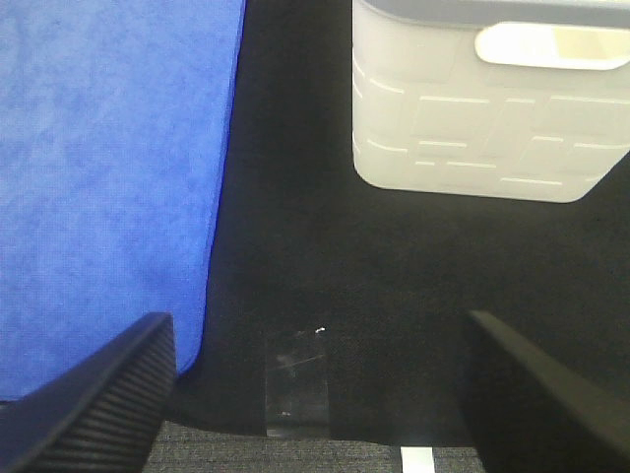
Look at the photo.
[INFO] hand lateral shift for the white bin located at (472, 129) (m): right: 0.124
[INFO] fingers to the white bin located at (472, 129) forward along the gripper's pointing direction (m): 0.268
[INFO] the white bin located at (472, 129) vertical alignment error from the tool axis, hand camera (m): up: 0.003
